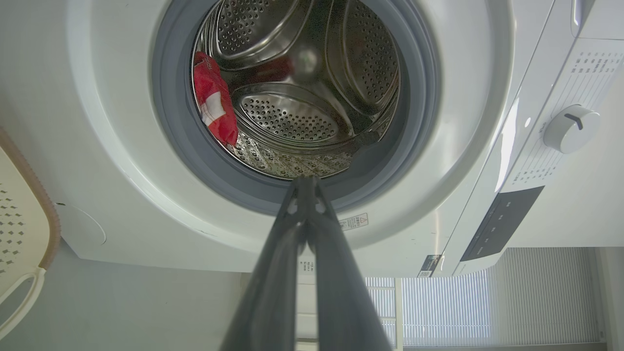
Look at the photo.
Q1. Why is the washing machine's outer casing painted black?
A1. The washing machine's outer casing is white, not black.

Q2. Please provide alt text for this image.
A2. A sideways view of a gripper in front of an open front-loading washing machine with a red and white fabric item inside its metal drum.

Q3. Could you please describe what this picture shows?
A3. The picture shows a dark gripper pointing toward the open drum of a white front-loading washing machine that holds a red and white fabric item, with part of a beige perforated basket at one edge and window blinds in the background.

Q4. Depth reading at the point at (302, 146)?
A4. roughly 75.7 centimeters

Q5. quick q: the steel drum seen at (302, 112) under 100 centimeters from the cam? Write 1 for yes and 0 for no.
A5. 1

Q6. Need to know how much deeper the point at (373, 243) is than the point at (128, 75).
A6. roughly 11.1 centimeters

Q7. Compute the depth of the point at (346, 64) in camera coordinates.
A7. roughly 60.7 centimeters

